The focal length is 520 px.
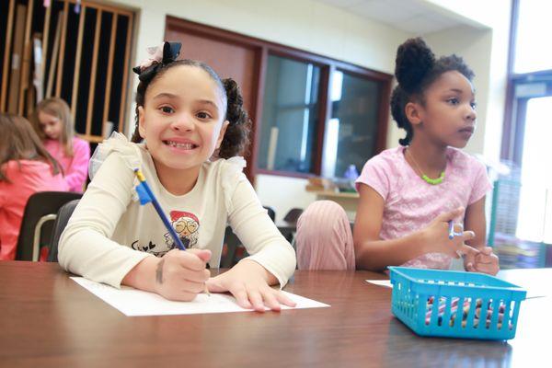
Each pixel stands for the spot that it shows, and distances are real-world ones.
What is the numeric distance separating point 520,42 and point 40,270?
205 inches

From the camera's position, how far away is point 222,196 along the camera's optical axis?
1227 mm

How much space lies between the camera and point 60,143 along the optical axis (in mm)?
3424

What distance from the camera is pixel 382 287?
3.36ft

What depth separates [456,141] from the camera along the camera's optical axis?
164 cm

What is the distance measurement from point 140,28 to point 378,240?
3.24 m

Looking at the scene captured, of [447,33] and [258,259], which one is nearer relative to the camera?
[258,259]

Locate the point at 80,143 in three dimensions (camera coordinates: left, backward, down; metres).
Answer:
(1.36, -3.58, -0.28)

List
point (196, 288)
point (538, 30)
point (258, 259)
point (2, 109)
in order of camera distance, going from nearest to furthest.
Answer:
1. point (196, 288)
2. point (258, 259)
3. point (2, 109)
4. point (538, 30)

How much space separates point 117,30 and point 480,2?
10.8 ft

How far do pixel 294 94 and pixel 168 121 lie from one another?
167 inches

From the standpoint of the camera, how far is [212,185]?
1.23 meters

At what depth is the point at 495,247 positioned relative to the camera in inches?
161

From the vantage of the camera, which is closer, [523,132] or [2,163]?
[2,163]

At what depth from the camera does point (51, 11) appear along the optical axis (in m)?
4.10

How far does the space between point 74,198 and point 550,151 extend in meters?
4.07

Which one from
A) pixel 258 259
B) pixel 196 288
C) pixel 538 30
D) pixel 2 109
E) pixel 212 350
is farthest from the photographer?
pixel 538 30

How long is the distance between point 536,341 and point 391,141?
509cm

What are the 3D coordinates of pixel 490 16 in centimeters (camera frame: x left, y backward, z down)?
(-203, -489, -159)

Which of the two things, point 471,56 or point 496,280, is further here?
point 471,56

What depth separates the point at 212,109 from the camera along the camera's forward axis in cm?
110

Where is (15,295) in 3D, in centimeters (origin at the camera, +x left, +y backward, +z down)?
(32, -63, 14)

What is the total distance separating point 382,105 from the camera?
566 centimetres
